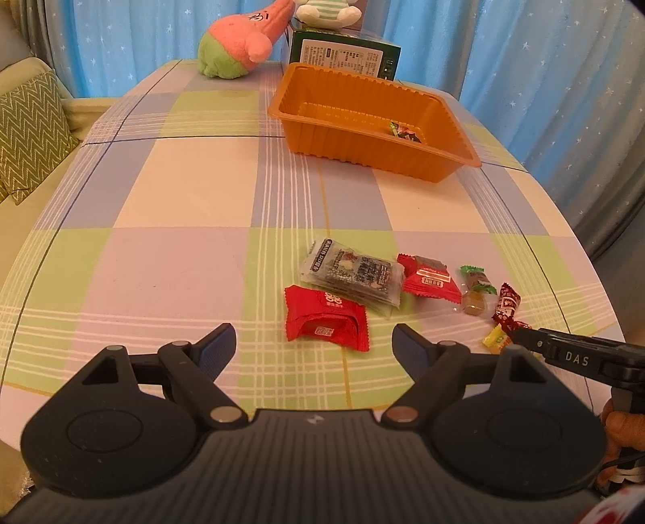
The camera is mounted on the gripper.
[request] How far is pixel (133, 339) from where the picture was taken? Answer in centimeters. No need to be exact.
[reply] About 20 centimeters from the camera.
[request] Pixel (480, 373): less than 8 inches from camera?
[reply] yes
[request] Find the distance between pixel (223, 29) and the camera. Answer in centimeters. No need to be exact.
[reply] Looks like 45 centimeters.
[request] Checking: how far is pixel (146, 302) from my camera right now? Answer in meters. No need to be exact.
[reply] I'd say 0.22 meters.
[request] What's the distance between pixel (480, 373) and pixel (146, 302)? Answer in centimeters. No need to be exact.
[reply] That's roughly 23 centimeters.
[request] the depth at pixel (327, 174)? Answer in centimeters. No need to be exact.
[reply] Maybe 36 centimeters.
